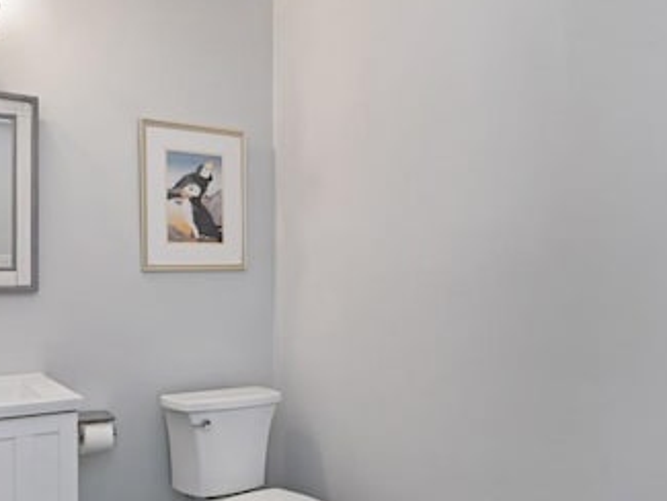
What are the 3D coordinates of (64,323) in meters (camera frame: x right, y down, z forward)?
(-1.01, 0.27, 2.03)

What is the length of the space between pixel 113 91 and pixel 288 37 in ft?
2.76

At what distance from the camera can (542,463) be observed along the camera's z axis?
5.67 feet

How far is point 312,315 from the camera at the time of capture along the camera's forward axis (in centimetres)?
248

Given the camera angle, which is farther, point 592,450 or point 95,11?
point 95,11

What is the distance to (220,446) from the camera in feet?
7.08

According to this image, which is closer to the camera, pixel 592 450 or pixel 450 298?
pixel 592 450

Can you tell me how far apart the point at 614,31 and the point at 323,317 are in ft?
4.36

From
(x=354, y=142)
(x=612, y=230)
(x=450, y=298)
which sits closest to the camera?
(x=612, y=230)

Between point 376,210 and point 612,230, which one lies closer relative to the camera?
point 612,230

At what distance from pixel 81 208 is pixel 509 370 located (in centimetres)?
157

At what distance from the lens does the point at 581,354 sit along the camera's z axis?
5.49 ft

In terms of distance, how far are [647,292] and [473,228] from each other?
499mm

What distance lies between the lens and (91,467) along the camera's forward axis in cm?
207

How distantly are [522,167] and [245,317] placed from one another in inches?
50.8

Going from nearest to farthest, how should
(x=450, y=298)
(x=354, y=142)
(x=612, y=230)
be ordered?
(x=612, y=230) < (x=450, y=298) < (x=354, y=142)

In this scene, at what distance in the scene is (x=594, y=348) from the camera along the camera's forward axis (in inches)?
65.0

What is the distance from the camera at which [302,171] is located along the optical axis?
256 cm

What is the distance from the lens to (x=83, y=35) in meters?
2.15

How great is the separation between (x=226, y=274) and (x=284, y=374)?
52 centimetres

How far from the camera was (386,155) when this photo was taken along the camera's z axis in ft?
7.22

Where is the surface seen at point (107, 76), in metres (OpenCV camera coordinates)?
(-0.89, -0.68, 2.21)

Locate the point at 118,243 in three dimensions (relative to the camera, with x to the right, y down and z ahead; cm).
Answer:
(-85, -3, 220)
